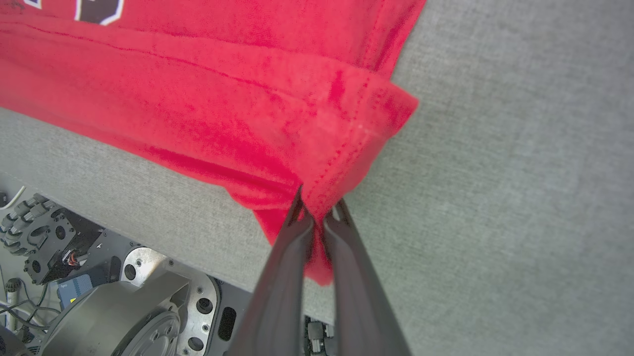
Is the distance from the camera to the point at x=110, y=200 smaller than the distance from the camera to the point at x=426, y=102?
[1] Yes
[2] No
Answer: [2]
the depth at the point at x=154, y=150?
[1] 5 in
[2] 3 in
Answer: [1]
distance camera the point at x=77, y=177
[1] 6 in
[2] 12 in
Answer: [1]
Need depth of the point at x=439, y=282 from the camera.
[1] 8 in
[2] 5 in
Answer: [2]
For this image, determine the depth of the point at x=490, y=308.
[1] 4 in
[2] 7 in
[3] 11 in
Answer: [1]
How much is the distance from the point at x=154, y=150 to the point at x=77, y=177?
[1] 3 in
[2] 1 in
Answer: [1]
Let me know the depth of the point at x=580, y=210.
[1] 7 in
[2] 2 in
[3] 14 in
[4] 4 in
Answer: [4]
